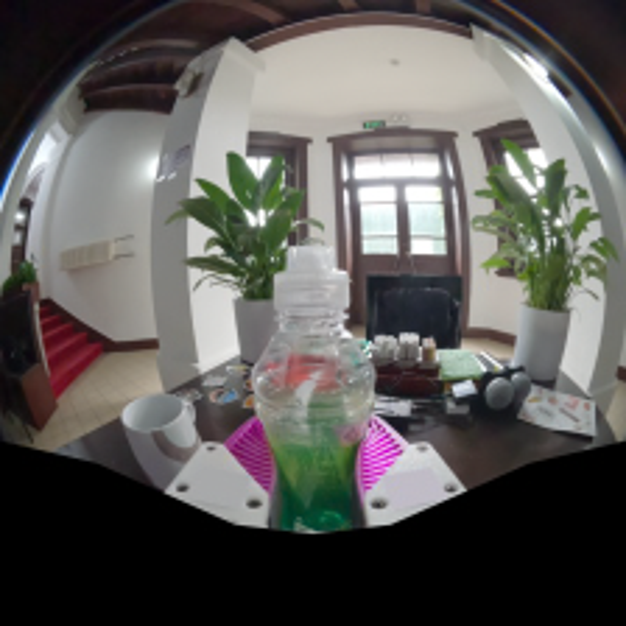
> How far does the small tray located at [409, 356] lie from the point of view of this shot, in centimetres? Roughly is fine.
roughly 45 centimetres
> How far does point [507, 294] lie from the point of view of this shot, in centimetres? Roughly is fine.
roughly 235 centimetres
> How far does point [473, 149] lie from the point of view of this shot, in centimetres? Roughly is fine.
roughly 218 centimetres
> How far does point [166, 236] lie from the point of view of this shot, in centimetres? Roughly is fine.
roughly 112 centimetres
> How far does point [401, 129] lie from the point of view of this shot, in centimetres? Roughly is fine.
roughly 251 centimetres
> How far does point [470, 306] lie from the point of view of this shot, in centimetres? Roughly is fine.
roughly 276 centimetres
